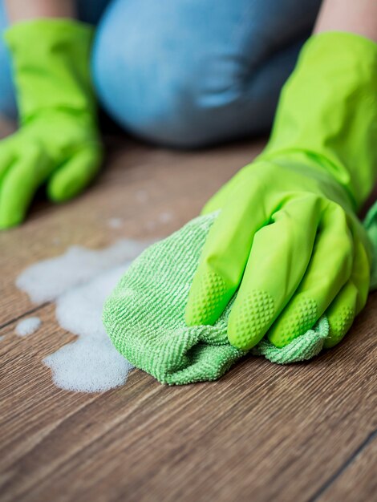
Looking at this photo, what's the depth of the white soap foam @ <83, 312>?
818 mm from the camera.
What depth would a depth sensor at the camera report for the glove cuff @ <51, 66>?
Maybe 1163 mm.
Can I get the width of the glove cuff @ <51, 66>?
Somewhere near 116 mm.
How far back from the lens is the green microfiber cloth @ <164, 317>?
The camera is 741 mm from the green microfiber cloth @ <164, 317>.
